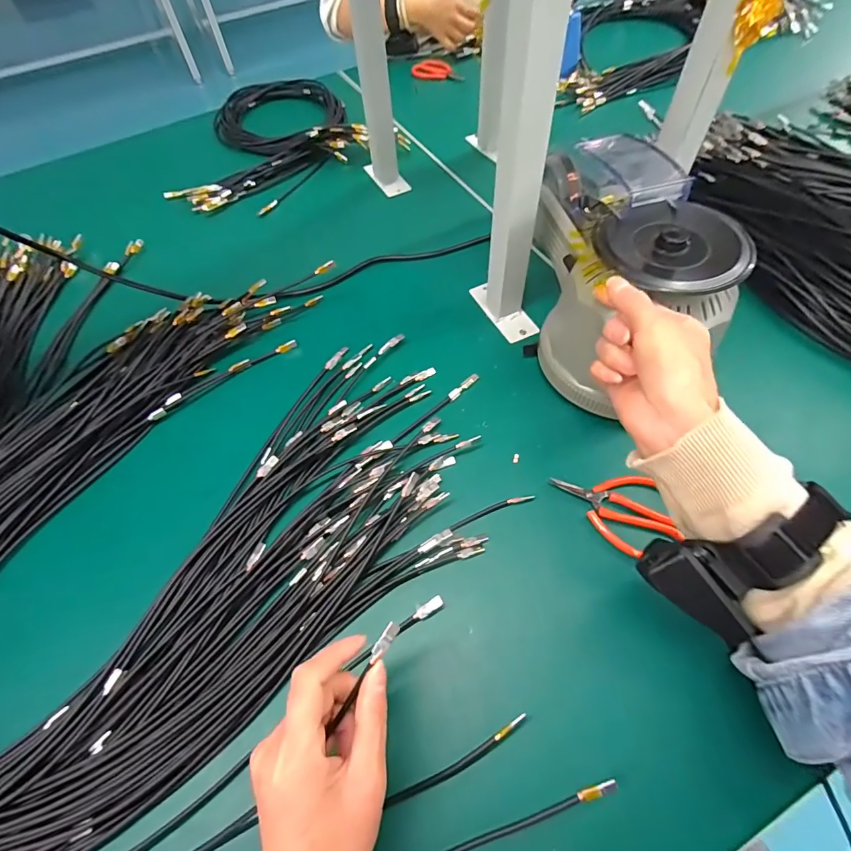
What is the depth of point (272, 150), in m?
0.713
